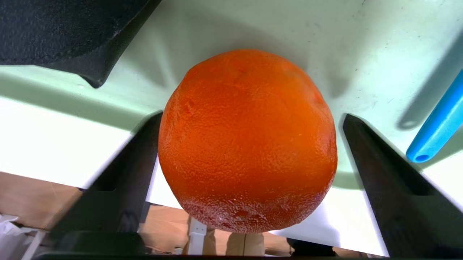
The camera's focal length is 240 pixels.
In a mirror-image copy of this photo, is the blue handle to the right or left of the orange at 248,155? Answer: left
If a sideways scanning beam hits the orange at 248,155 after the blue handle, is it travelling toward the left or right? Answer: left
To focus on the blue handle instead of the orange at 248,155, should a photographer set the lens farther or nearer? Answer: farther
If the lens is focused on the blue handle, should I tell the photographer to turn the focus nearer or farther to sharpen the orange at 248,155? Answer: nearer
